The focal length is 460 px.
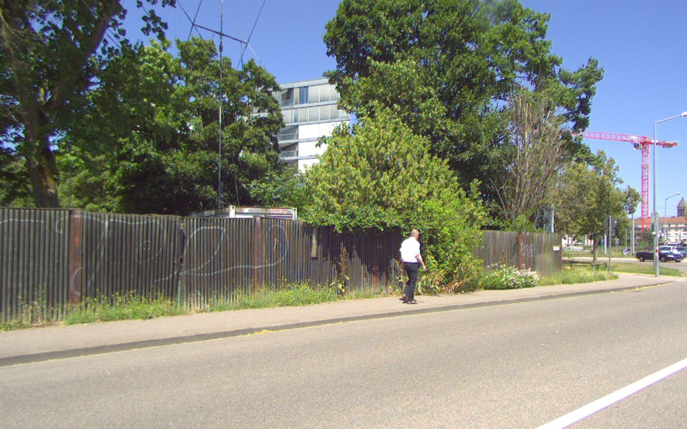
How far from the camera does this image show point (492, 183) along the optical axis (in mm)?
22189

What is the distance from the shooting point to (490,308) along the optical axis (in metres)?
11.0

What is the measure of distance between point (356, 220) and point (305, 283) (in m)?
2.53

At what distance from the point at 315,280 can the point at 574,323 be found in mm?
5904

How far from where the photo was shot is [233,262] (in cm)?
1048

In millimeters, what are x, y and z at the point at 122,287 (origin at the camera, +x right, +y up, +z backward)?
(-4469, -1402, -8895)

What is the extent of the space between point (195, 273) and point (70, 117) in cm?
874

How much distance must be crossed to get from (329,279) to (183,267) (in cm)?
407

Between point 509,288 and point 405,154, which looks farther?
point 405,154

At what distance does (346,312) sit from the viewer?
9576mm

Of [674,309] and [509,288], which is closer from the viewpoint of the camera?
[674,309]

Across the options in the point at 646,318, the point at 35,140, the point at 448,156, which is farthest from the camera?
the point at 448,156

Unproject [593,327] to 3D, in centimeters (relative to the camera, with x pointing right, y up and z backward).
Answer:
(457, -200, -863)

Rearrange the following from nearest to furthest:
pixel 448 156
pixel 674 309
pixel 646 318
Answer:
1. pixel 646 318
2. pixel 674 309
3. pixel 448 156

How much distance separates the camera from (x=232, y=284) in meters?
10.4

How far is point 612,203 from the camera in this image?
36.4 meters

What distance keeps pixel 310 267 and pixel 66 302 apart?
19.0 ft

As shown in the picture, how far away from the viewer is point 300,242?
464 inches

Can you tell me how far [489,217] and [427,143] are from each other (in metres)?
4.35

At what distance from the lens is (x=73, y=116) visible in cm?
1459

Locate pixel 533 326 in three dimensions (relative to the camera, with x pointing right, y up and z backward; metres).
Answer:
(3.51, -2.01, -8.65)

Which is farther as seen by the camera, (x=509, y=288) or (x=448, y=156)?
(x=448, y=156)

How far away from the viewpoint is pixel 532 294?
14205mm
